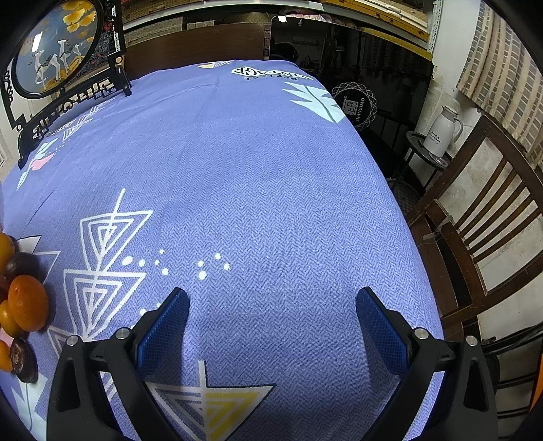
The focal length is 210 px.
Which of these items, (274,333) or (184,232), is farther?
(184,232)

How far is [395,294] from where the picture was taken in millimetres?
110

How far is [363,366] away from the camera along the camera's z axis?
0.088 meters

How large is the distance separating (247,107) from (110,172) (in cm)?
18.3

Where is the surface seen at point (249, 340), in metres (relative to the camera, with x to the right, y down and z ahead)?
(-0.012, 0.057, 0.098)

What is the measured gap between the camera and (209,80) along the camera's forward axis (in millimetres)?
315

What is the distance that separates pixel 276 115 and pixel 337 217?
0.155m

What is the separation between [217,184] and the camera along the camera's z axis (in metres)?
0.158

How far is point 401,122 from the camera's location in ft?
3.441

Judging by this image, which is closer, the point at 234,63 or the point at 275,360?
the point at 275,360

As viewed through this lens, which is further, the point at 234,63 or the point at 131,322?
the point at 234,63

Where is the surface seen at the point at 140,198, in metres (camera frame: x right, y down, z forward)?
(-0.111, -0.028, 0.150)

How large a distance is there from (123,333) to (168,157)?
0.168m

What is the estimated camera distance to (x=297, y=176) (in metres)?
0.163

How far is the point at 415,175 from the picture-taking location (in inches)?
47.09

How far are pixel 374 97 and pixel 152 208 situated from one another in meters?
1.240

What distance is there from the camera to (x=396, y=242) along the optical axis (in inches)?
5.13

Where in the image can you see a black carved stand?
(54,51)
